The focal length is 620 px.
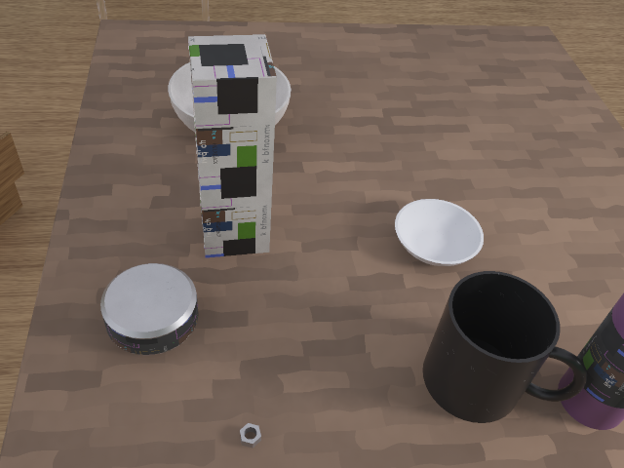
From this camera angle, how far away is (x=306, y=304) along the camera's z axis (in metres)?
0.61

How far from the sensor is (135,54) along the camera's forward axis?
89.0 cm

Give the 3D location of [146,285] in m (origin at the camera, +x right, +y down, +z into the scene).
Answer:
(-0.152, 0.047, 0.567)

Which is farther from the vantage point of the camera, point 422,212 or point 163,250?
point 422,212

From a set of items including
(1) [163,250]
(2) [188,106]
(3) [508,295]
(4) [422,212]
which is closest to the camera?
(3) [508,295]

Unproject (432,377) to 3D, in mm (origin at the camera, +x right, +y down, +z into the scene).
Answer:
(105, 126, 541)

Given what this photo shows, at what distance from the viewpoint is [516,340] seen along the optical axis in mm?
559

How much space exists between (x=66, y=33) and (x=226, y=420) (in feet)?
7.46

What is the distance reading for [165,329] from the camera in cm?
53.7

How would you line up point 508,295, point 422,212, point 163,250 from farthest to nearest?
point 422,212, point 163,250, point 508,295

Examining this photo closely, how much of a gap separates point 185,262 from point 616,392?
41.1cm

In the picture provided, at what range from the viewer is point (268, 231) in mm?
628

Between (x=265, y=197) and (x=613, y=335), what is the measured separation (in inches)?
12.64

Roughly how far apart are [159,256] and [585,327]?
43.7 centimetres

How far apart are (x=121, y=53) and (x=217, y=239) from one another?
41.7cm

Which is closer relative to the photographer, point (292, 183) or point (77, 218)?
point (77, 218)

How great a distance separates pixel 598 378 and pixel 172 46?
718 millimetres

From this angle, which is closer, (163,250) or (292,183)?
(163,250)

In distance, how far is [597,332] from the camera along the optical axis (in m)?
0.51

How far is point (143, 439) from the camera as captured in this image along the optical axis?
0.50 metres

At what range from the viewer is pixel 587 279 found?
661 mm

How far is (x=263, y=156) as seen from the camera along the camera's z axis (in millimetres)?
554

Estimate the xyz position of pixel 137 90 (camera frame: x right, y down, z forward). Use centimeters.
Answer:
(-23.4, -19.3, 83.1)
